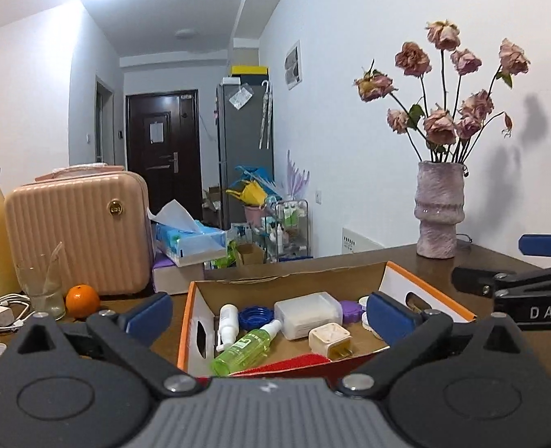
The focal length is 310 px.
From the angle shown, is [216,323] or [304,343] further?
[216,323]

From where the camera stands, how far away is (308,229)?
229.5 cm

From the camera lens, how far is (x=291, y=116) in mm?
2494

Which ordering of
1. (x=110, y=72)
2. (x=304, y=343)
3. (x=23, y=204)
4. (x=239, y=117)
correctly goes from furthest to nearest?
(x=110, y=72), (x=239, y=117), (x=23, y=204), (x=304, y=343)

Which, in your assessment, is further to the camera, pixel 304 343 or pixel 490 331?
pixel 304 343

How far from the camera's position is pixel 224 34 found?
3524 mm

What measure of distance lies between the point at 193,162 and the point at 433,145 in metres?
4.439

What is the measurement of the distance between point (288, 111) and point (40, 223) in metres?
2.381

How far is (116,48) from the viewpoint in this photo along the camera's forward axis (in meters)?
3.352

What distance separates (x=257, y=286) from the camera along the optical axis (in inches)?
18.52

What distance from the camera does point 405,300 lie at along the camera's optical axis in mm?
439

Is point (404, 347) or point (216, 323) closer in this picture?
point (404, 347)

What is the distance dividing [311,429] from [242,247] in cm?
260.0

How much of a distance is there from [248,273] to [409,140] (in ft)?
2.787

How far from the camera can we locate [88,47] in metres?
2.422

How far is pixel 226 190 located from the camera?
2.973m

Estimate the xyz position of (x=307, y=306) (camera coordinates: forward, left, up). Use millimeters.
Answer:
(427, -46, -118)

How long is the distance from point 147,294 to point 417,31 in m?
1.218

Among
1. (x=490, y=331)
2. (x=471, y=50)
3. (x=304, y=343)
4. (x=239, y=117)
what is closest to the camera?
(x=490, y=331)

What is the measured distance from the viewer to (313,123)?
80.32 inches

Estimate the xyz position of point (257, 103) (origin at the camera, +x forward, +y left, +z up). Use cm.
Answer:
(303.6, 18.6, 126.7)

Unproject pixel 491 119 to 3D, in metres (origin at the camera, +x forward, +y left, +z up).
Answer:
(0.669, -0.614, 0.291)

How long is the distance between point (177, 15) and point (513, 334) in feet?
12.654
